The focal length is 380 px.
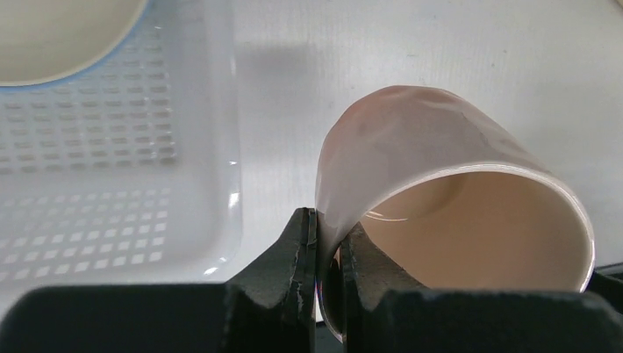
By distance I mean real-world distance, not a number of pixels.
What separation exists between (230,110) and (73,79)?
0.137m

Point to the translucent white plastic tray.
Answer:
(225, 89)

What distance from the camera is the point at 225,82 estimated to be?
0.662ft

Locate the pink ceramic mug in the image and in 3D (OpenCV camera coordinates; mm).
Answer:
(414, 149), at (30, -8, 111)

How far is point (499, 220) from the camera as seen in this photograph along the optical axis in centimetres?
15.2

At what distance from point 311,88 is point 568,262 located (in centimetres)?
24.2

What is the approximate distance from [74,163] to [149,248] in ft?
0.345

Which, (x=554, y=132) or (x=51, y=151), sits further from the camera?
(x=554, y=132)

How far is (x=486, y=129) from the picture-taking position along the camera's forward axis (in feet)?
0.401

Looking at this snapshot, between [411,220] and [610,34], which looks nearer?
[411,220]

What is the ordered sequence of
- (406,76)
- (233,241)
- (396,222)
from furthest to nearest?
(406,76) > (233,241) > (396,222)

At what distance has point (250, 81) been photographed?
1.016ft

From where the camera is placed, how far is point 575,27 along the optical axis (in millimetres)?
370

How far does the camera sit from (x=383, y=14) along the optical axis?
1.043 feet

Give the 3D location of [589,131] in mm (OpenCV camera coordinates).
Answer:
(321, -52, 419)

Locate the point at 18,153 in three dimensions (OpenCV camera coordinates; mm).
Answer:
(-218, -17, 287)

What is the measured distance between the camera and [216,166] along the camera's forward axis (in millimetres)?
221

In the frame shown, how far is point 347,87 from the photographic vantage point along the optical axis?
13.03 inches

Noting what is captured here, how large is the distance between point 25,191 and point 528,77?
46.3cm
